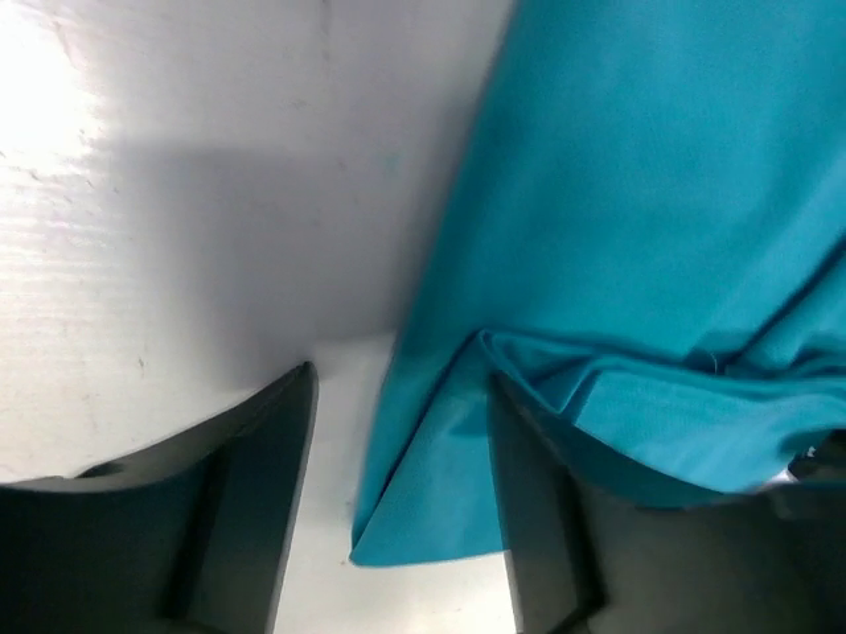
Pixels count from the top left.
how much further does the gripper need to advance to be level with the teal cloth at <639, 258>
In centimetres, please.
3.1
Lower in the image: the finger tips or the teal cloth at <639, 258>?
the finger tips
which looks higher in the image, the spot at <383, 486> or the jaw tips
the jaw tips
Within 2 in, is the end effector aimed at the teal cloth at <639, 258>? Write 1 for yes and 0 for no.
0
